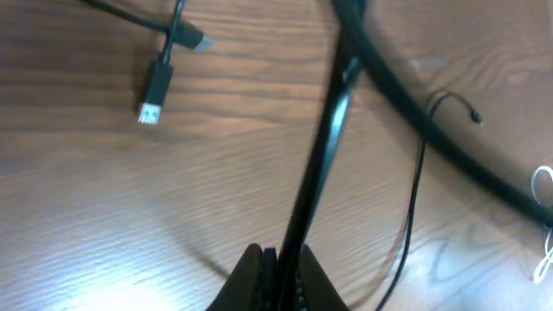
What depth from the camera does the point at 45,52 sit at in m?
0.172

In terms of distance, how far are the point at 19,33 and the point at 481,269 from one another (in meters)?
0.553

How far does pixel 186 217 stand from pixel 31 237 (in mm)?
84

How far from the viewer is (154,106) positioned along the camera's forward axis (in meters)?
0.199

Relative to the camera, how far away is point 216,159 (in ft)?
0.734

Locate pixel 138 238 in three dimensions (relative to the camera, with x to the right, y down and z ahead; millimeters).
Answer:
(-87, 52, 193)

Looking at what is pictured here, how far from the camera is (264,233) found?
0.794 ft

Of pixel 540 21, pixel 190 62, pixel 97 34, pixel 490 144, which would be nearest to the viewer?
pixel 97 34

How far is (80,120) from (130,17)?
74 millimetres

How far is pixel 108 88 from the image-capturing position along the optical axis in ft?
0.616

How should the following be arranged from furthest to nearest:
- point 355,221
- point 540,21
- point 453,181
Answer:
1. point 540,21
2. point 453,181
3. point 355,221

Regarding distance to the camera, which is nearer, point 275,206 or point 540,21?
point 275,206

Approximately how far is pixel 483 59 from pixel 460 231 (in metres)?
0.270

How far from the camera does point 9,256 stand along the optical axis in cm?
15.9

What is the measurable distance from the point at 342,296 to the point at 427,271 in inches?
5.46

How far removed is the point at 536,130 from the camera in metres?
0.568

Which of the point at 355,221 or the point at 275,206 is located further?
the point at 355,221

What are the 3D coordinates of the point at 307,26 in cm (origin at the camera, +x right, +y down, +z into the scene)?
(2.8, -11.7, 27.7)

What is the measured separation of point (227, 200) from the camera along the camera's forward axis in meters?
0.227

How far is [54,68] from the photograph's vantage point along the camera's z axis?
0.570 feet

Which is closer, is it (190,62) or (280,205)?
(190,62)

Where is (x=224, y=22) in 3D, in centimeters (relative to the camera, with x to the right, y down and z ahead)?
(-4.0, -10.2, 23.3)

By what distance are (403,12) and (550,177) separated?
0.505 m
